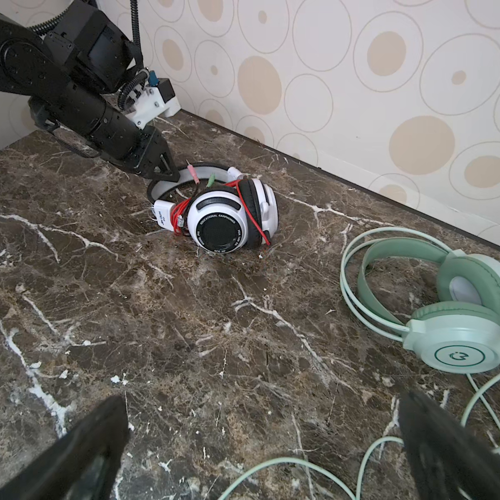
From the jaws, the white headphones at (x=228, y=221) are off to the left as seen in the photo.
Left/right direction to push the earcup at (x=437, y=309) to the white headphones: left.
Since the white headphones won't move, the mint-green headset must go to the left in the image to meet it.
